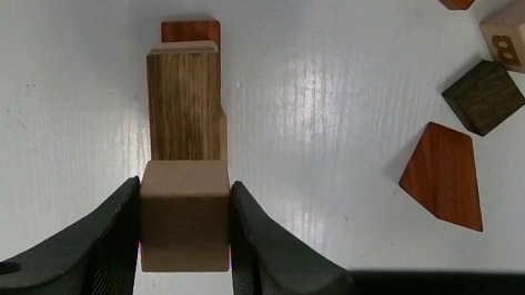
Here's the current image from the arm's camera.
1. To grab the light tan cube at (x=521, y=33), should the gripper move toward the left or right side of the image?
Right.
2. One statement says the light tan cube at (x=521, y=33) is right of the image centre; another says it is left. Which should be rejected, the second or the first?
The second.
